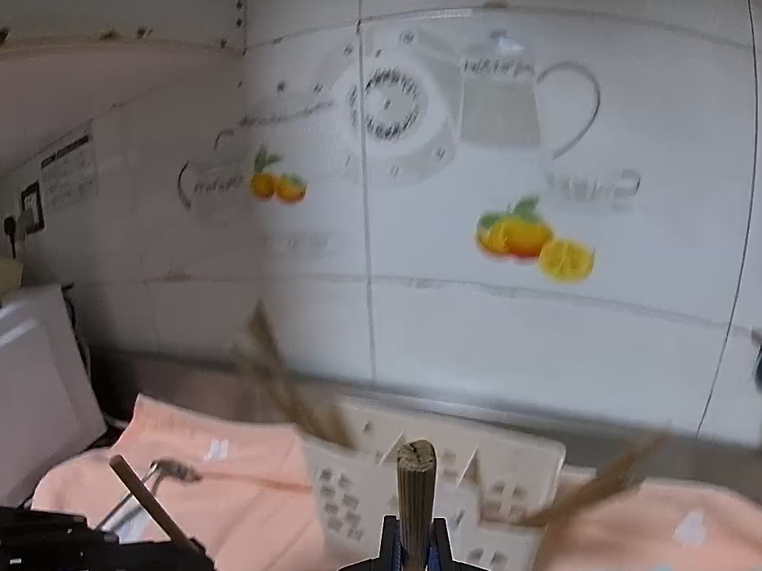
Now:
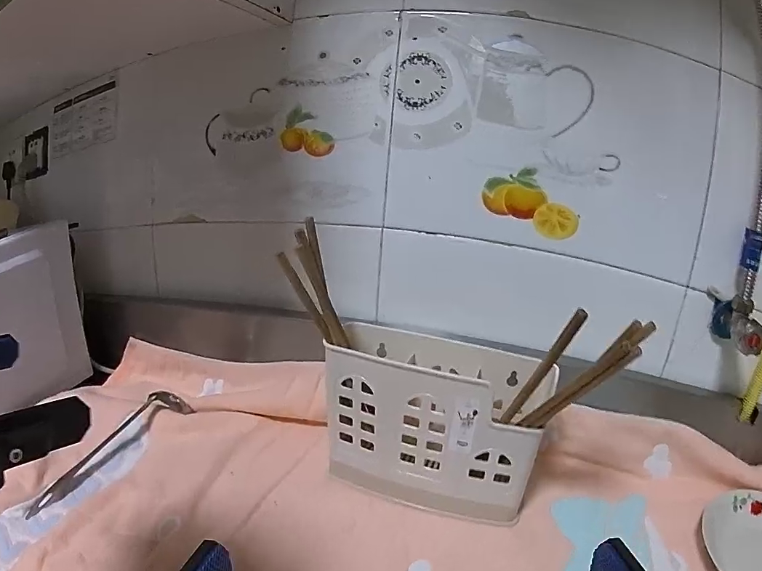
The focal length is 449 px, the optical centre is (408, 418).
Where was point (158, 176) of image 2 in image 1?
[141, 231]
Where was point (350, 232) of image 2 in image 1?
[334, 287]
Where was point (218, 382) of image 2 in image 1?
[224, 443]
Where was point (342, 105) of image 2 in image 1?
[308, 142]
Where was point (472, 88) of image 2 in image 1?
[452, 105]
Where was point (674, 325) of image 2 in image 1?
[713, 376]
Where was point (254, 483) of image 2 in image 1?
[250, 562]
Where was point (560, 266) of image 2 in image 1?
[574, 313]
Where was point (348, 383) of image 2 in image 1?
[328, 474]
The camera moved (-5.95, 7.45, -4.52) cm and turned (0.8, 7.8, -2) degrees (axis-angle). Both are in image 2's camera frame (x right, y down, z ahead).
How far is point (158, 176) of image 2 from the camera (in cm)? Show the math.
In image 1: (141, 231)
Lens distortion: too large to triangulate
Depth ~ 45.3 cm
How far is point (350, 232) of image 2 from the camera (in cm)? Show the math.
In image 1: (334, 287)
Lens distortion: too large to triangulate
Depth ~ 45.0 cm
